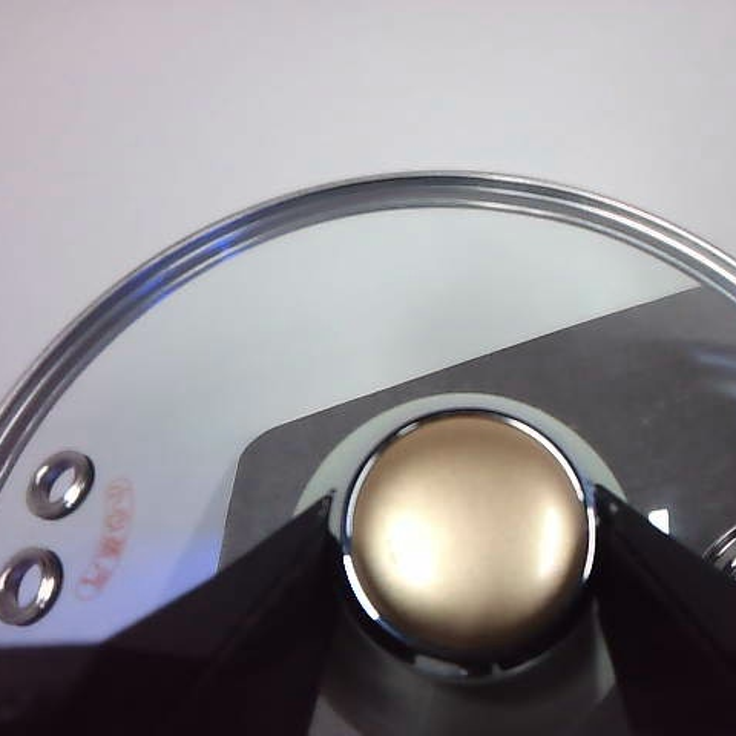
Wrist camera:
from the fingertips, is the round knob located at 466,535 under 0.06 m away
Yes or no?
yes
